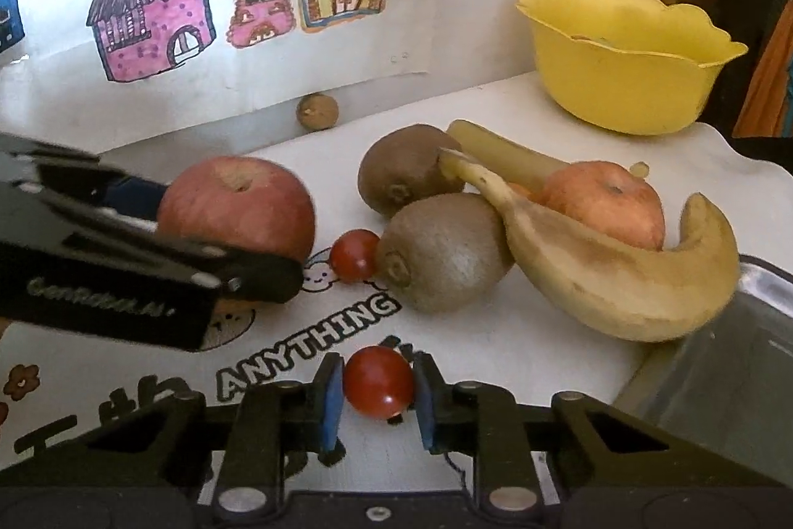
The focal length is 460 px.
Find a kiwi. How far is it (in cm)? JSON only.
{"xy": [443, 251], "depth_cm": 17.3}
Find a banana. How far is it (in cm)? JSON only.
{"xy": [632, 293], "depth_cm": 14.7}
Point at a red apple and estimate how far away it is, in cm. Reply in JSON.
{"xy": [601, 196], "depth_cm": 18.4}
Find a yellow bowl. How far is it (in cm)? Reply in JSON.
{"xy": [625, 62], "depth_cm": 28.5}
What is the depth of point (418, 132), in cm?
23.9
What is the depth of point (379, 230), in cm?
24.8
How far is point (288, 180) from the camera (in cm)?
18.9
